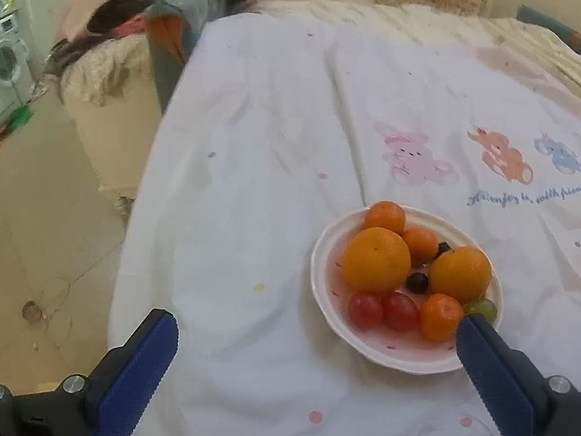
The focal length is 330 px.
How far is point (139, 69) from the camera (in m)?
0.639
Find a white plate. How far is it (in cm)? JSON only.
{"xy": [407, 352], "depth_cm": 26.2}
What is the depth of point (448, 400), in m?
0.229
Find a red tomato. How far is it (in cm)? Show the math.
Location: (401, 311)
Edge pixels: (398, 292), (402, 331)
Apparent size = √((402 - 398)² + (331 - 292)²) = 39 px
Real size ≈ 3.4 cm
Distance from the camera = focal length × real size / apparent size = 330 × 3.4 / 39 = 28.8 cm
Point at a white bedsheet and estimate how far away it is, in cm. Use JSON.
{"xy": [267, 432], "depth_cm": 20.1}
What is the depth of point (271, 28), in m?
0.710
